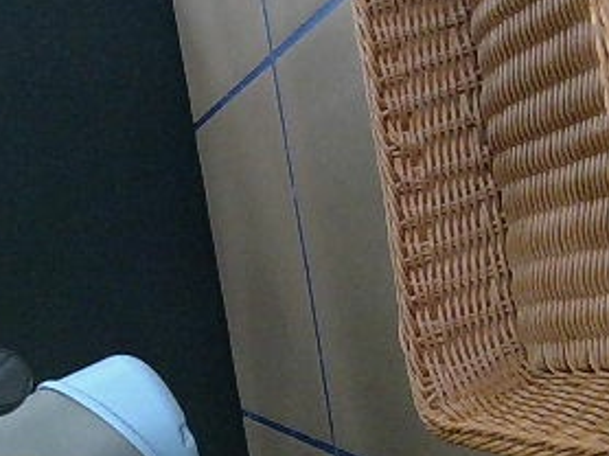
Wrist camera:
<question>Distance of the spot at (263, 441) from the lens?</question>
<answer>1.3 m</answer>
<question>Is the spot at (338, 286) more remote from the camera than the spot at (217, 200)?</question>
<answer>no</answer>
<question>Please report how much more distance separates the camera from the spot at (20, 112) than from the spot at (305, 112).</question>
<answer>0.4 m</answer>
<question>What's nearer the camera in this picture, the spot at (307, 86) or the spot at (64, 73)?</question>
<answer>the spot at (307, 86)</answer>
